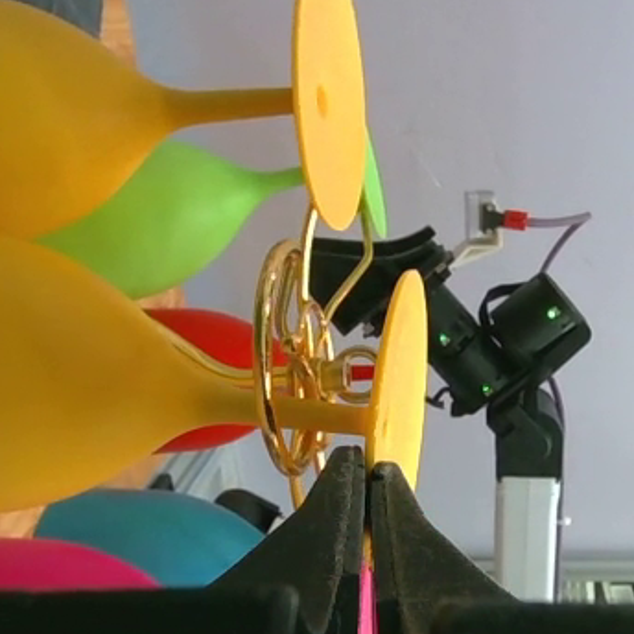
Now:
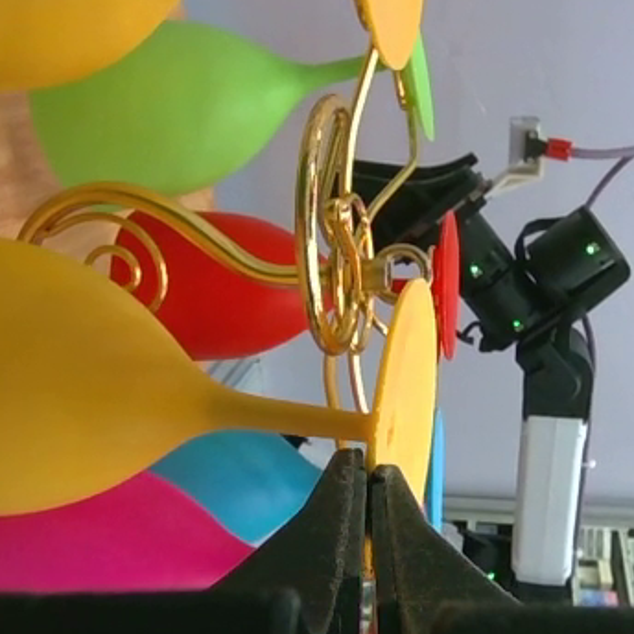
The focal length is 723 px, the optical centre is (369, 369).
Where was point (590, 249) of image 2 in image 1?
[551, 314]
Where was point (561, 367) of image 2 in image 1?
[531, 428]
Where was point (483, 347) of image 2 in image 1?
[454, 411]
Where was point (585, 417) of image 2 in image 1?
[557, 476]
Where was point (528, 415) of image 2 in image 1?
[501, 476]
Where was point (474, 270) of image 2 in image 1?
[443, 338]
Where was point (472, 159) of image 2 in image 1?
[430, 232]
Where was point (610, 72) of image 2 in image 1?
[556, 146]
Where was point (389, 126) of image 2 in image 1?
hidden
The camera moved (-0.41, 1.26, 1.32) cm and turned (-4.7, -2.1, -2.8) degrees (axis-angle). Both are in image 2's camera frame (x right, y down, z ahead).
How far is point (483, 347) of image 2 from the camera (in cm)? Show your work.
Same point in image 1: (454, 411)
Lens distortion: small
Corrected for the turn = (454, 411) rotated by (4.7, 2.1, 2.8) degrees = (480, 356)
Shift in y = 356 - 347 = 9 px, too small to triangulate
Depth by eye ≈ 63.1 cm
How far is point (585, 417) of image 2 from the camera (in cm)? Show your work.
Same point in image 1: (557, 476)
Lens distortion: small
Corrected for the turn = (557, 476) rotated by (4.7, 2.1, 2.8) degrees = (580, 426)
Shift in y = 426 - 417 = 9 px, too small to triangulate
Depth by eye ≈ 62.4 cm
